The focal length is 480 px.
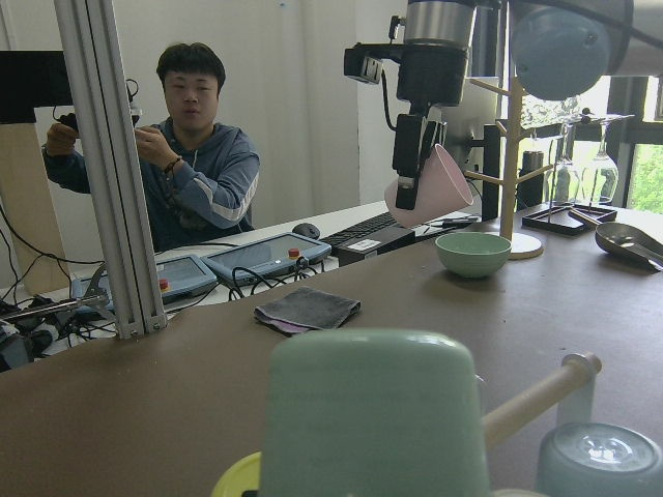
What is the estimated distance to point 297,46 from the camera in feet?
8.566

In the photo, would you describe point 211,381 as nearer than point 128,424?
No

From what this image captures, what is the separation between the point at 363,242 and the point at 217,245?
1.509 ft

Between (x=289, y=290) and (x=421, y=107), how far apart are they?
0.434 m

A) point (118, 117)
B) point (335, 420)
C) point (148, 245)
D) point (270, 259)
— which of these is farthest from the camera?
point (270, 259)

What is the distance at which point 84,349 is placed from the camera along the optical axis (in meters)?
0.673

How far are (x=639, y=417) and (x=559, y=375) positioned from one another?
309 millimetres

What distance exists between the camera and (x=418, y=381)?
100 mm

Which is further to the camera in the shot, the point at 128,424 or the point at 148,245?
the point at 148,245

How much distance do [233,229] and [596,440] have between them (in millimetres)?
1426

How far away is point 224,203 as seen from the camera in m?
1.363

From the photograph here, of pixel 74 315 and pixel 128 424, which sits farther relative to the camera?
pixel 74 315

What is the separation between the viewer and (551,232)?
110.3 cm

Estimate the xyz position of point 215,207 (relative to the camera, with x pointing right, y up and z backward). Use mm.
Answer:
(-325, 122, -1349)

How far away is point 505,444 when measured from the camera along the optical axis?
463mm

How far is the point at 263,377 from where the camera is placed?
0.590 metres

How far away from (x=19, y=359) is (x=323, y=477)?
0.754 meters

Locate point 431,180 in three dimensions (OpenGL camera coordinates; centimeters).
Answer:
(10.9, 7.8, -52.9)

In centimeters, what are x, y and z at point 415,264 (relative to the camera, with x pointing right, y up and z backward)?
(16.4, -2.6, -94.2)

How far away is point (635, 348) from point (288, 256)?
80.6 centimetres

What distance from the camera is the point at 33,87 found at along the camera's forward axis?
1055mm

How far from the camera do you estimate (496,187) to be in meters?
1.229

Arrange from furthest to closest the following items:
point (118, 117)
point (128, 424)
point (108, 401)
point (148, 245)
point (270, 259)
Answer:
1. point (270, 259)
2. point (148, 245)
3. point (118, 117)
4. point (108, 401)
5. point (128, 424)
